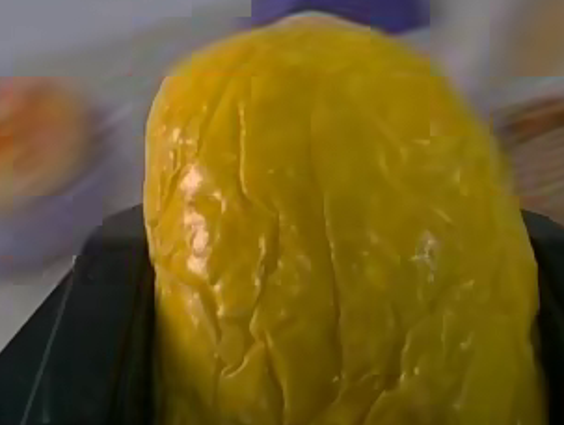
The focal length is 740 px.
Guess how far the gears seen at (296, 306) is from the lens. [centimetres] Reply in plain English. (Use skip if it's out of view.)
skip

